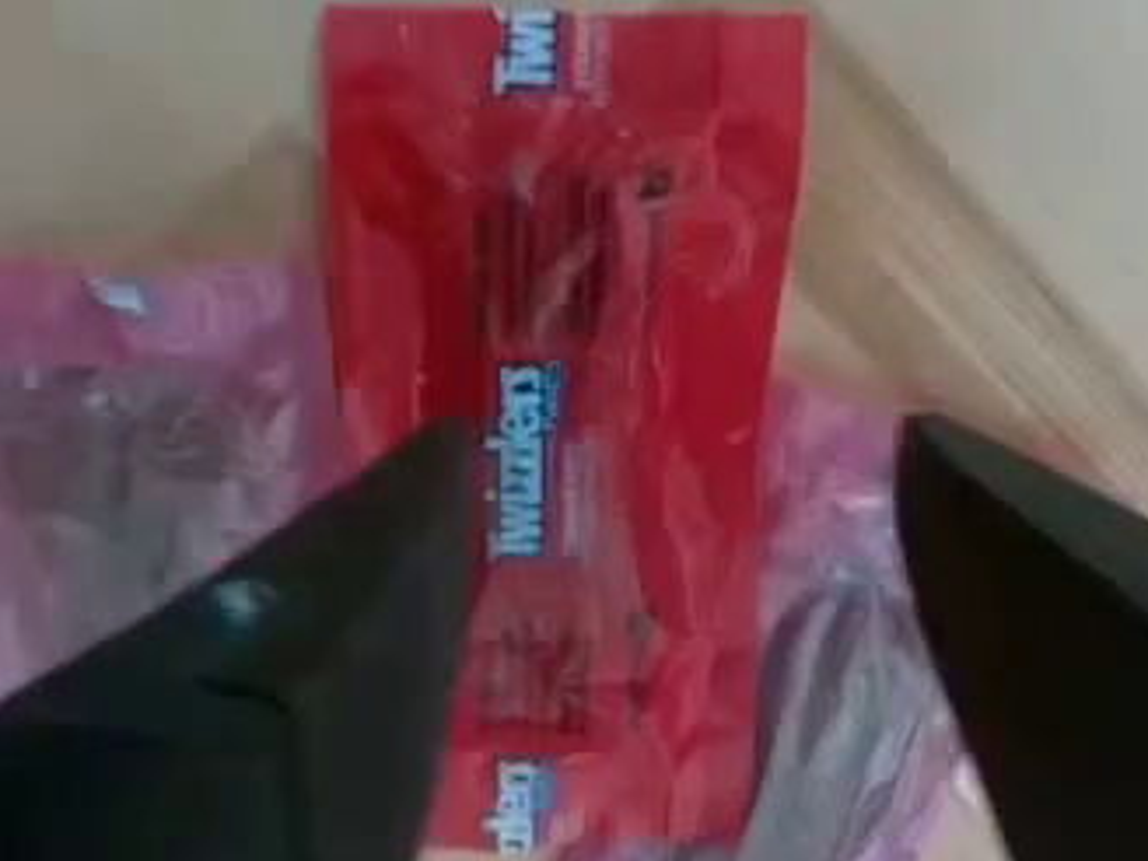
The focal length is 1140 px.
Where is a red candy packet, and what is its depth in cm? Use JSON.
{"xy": [561, 148], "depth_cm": 12.5}
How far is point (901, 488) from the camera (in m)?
0.11
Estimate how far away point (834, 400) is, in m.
0.15
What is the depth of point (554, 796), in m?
0.14
